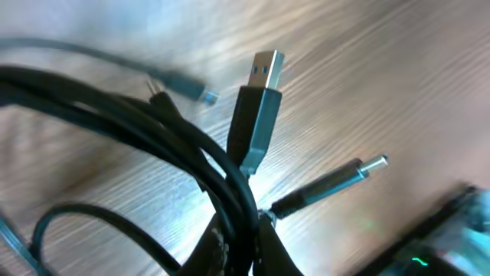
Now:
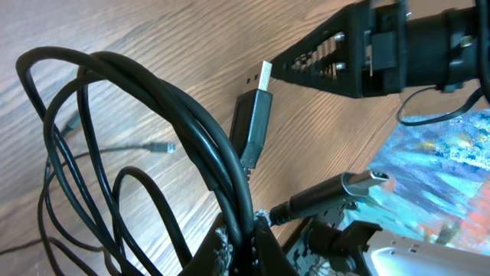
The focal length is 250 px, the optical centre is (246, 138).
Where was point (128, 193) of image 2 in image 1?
[123, 168]
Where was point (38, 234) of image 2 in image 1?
out of view
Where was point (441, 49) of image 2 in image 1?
out of view
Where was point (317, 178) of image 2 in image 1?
[440, 176]
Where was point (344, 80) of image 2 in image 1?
moved
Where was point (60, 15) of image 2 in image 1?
out of view
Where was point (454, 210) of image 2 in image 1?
out of view
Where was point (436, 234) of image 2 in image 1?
out of view
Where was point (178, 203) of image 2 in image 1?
hidden
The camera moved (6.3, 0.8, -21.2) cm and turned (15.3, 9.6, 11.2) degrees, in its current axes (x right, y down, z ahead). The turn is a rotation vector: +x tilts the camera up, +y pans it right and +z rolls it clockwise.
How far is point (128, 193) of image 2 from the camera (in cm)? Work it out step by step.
Same point in image 1: (123, 168)
Lens distortion: small
Corrected for the turn = (123, 168) rotated by (-15.3, -9.6, -11.2) degrees = (68, 281)
Shift in y = 281 - 193 = 88 px
Pixels from centre = 281 - 138 = 143 px
Depth = (focal length * move down - pixels from centre * move ahead) / shift = (250 * 0.8 - 143 * (-21.2)) / 88 = (200 - (-3031.6)) / 88 = 3231.6 / 88 = 36.7 cm
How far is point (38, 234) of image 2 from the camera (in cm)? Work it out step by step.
Same point in image 1: out of view, so can't triangulate
Estimated depth ≈ 31.2 cm
